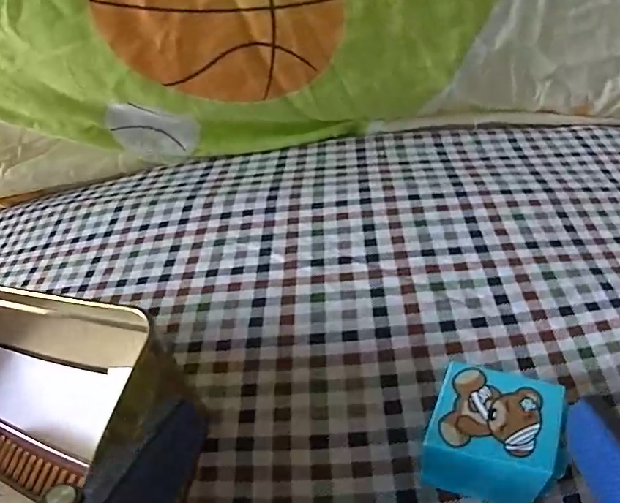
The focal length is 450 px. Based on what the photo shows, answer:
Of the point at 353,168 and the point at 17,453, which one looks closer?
the point at 17,453

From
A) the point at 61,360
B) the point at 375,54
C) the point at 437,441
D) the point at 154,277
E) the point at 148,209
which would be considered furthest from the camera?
the point at 148,209

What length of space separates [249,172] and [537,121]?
0.725ft

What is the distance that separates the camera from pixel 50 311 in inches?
6.07

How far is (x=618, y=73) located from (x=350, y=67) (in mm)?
212

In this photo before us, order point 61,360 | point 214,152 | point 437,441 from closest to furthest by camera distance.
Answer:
point 437,441
point 61,360
point 214,152

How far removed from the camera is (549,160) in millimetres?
273

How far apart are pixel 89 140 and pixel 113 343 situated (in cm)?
20.6

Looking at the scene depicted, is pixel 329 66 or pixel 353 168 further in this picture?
pixel 353 168

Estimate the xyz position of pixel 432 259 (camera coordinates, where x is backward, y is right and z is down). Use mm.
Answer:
(-214, 60, 4)

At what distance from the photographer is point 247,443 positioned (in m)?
0.152

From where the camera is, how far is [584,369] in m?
0.150

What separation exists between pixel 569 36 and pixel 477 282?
0.206 metres

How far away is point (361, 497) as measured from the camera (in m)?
0.130

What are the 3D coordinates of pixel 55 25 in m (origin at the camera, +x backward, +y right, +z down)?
(-0.225, -0.167, -0.142)

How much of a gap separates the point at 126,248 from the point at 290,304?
0.121m

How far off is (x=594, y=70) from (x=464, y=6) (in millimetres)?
121

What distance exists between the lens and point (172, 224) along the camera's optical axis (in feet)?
0.886

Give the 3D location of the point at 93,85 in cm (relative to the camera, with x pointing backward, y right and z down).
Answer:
(-26.1, -14.8, -11.0)

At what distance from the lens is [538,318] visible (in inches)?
6.87

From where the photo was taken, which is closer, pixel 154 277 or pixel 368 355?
pixel 368 355

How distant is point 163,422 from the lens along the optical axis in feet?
0.308

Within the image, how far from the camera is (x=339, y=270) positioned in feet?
0.713
